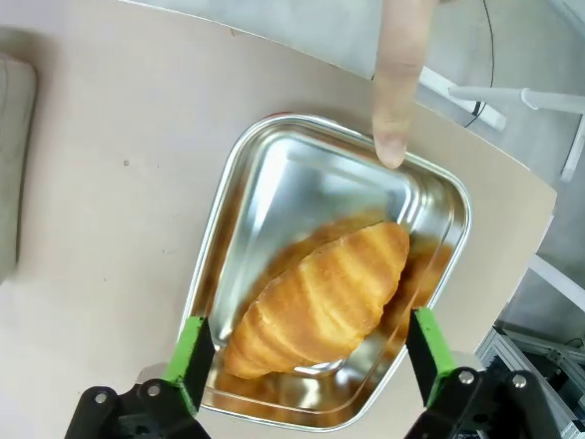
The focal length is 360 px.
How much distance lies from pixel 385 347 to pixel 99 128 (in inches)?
8.90

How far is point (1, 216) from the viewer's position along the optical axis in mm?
179

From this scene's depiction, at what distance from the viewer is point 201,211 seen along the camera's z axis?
217mm

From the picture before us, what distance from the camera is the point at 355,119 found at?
8.04 inches

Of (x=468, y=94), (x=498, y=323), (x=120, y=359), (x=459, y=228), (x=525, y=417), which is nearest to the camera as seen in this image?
(x=525, y=417)

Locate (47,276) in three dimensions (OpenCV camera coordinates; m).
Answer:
(-0.184, 0.043, 0.226)

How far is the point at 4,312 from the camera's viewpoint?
234 millimetres

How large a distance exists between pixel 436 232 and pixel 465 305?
99mm

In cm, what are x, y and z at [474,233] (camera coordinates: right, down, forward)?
(13.0, 1.0, 23.5)

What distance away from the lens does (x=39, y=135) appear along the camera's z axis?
0.193 meters

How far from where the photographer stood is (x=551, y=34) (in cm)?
97.7

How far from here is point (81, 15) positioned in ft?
0.560

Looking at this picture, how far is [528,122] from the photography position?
1087mm

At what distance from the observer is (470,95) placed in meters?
0.879

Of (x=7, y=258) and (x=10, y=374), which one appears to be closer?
(x=7, y=258)

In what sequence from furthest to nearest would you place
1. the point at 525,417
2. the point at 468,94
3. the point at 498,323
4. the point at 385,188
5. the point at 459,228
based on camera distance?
the point at 498,323 → the point at 468,94 → the point at 385,188 → the point at 459,228 → the point at 525,417

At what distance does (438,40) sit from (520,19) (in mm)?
379

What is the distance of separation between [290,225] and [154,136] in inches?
3.93

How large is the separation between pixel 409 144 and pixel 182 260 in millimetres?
163

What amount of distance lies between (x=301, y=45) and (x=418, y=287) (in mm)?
891

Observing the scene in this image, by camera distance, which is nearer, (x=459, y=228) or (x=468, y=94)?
(x=459, y=228)

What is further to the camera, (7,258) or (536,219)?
(536,219)

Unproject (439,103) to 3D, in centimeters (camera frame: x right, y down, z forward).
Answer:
(45.6, -36.1, 101.7)
